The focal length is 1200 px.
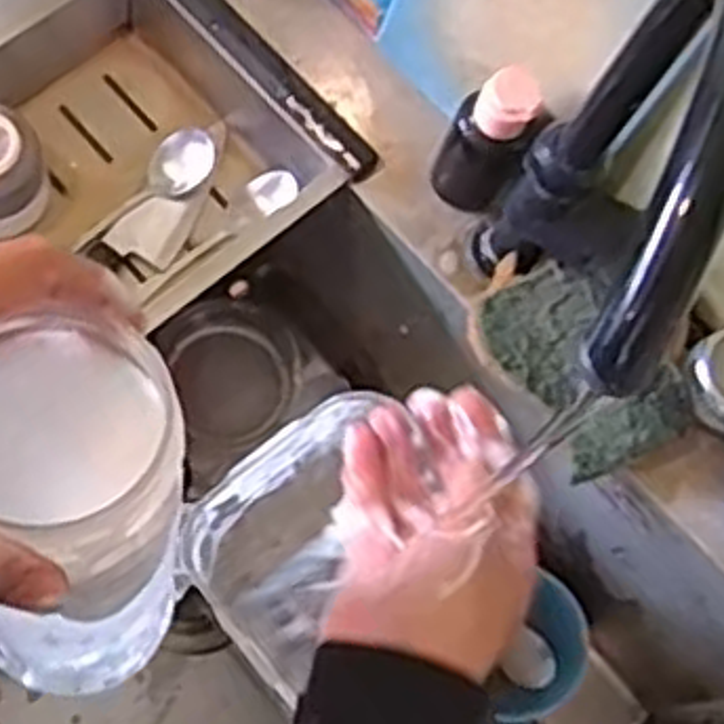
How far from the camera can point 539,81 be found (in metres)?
0.615

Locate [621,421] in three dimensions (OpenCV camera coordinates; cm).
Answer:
(12.9, 3.0, 62.6)

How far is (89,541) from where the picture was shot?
357 mm

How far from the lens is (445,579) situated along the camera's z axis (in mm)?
458

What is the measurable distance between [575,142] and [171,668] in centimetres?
43.1

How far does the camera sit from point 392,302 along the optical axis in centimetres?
76.6

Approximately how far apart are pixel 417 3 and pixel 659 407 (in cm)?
24.6

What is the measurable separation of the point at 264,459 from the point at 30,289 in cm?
26.0

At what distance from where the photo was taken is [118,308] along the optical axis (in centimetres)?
38.1

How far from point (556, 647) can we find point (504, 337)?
227 mm

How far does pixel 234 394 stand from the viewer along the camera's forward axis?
83.0 centimetres

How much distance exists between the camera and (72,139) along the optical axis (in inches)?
27.90

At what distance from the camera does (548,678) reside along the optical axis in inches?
29.85

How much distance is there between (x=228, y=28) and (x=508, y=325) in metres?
0.235

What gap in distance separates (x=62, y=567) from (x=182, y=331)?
436 mm

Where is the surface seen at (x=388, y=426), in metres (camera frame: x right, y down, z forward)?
(0.011, 0.029, 0.542)

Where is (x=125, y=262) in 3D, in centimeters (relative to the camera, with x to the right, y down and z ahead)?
(-13.7, -5.8, 68.1)

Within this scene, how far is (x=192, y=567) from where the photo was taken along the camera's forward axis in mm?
587
